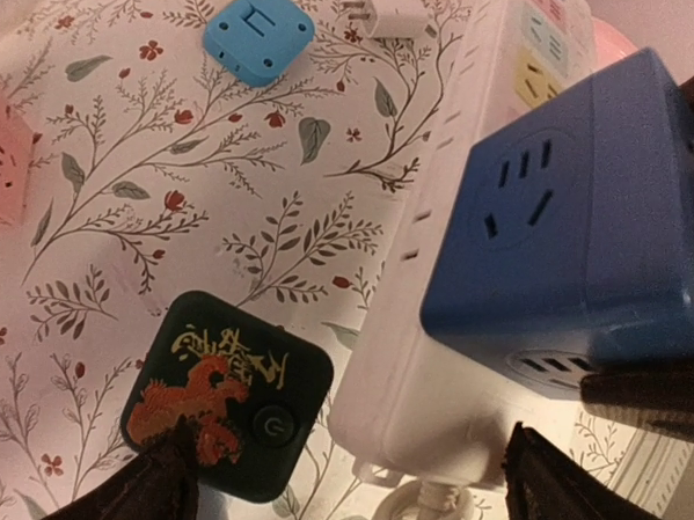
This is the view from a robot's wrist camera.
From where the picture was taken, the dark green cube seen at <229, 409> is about 4.3 in away.
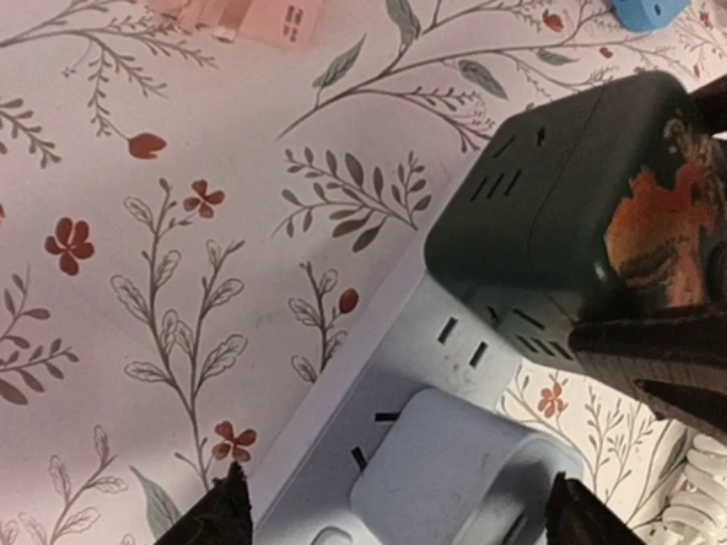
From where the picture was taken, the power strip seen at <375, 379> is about 4.9 in away.
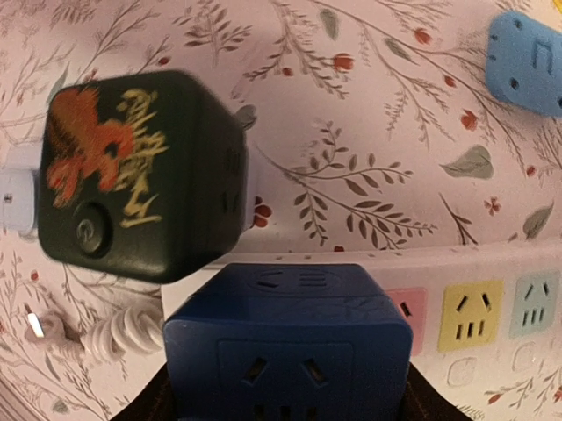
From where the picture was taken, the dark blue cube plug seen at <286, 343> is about 2.4 in away.
